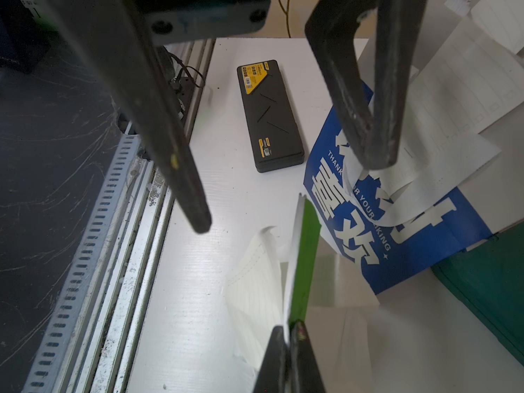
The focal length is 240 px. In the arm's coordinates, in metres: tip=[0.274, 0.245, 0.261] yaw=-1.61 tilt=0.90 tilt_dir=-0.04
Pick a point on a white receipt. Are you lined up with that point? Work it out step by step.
White receipt: pixel (512, 21)
Spot straight below the gripper: (284, 328)
Gap right in the image ≈ 0.211 m
Gap up in the image ≈ 0.247 m
Image right, in the arm's axes = (cos(yaw), sin(yaw)) = (cos(-1.61), sin(-1.61)) = (-0.039, -0.999)
Image up, in the arm's axes = (-sin(yaw), cos(yaw)) = (0.999, -0.039)
Move = gap right · image right + gap up · image up = 0.211 · (-0.039, -0.999) + 0.247 · (0.999, -0.039) = (0.239, -0.220) m
New position = tip + move = (0.274, 0.245) + (0.239, -0.220) = (0.513, 0.025) m
Distance to move = √(0.239² + (-0.220)²) = 0.325 m
Lined up (within 0.02 m)? 0.325 ≥ 0.02, so no
